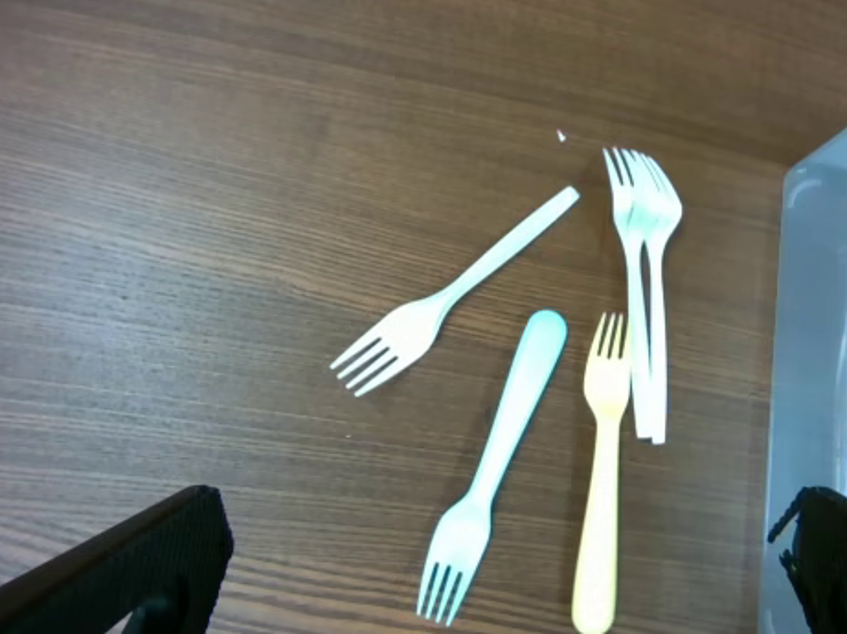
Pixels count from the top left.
If I want a cropped picture showing the white fork at (x=392, y=346) without the yellow fork at (x=609, y=364), should I cut from the left or right side?
Answer: right
From the viewpoint of someone looking back toward the camera, is the white fork at (x=392, y=346) left of the yellow fork at (x=609, y=364)?
Answer: no
